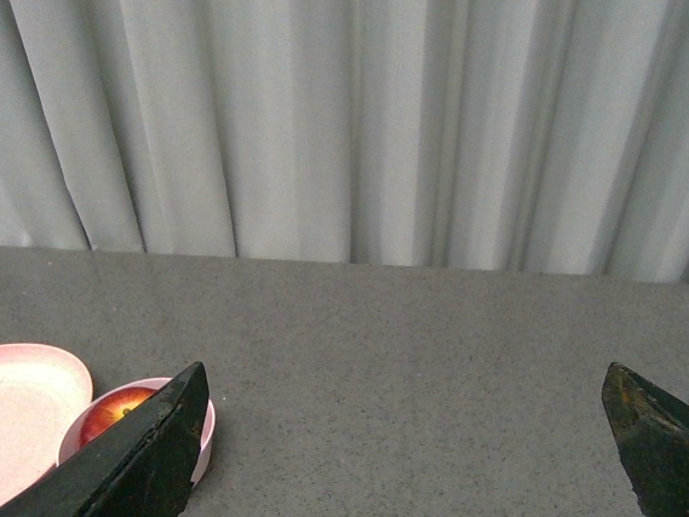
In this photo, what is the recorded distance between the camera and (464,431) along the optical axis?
1.466 feet

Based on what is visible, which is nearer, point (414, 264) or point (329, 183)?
point (329, 183)

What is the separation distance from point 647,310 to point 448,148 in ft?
1.12

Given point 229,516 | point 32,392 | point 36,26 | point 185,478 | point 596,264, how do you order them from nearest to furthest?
point 185,478
point 229,516
point 32,392
point 36,26
point 596,264

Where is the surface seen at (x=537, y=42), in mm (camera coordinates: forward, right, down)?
(570, 230, -257)

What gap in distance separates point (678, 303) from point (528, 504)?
414 millimetres

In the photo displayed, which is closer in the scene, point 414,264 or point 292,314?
point 292,314

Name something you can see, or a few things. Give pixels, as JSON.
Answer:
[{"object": "apple", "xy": [112, 412]}, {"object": "bowl", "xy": [207, 443]}]

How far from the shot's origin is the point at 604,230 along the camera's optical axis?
681mm

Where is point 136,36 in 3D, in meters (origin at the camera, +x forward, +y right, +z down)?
(0.575, -0.245, -0.262)

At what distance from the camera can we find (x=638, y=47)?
555 millimetres

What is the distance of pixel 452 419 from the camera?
18.11 inches

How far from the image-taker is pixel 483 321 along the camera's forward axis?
1.959 feet

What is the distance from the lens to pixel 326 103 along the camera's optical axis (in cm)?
62.0

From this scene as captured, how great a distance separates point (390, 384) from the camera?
19.76 inches

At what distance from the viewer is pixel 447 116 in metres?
0.65

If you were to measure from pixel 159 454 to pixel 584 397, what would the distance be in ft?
1.64

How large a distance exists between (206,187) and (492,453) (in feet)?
1.63
